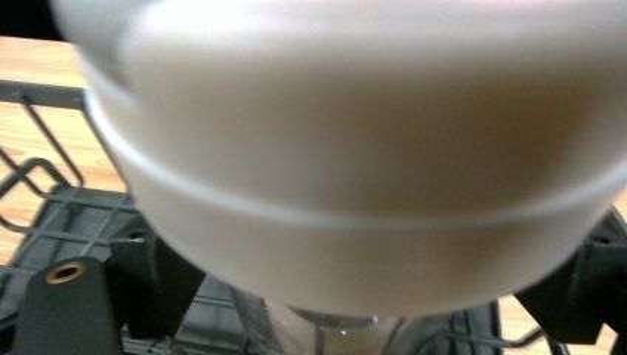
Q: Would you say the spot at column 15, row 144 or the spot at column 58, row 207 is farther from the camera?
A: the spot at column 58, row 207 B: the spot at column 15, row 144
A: B
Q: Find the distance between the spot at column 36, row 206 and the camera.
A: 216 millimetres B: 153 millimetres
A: A
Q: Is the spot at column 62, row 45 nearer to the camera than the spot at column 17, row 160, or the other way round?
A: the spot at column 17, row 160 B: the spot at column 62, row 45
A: A
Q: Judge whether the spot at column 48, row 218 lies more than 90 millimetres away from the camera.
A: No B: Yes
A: B
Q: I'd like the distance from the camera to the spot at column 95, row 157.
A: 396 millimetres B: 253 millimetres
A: B
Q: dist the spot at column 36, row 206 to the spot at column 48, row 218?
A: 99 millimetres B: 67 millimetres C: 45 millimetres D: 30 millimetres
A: B
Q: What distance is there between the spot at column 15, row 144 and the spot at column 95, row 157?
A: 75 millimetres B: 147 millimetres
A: A
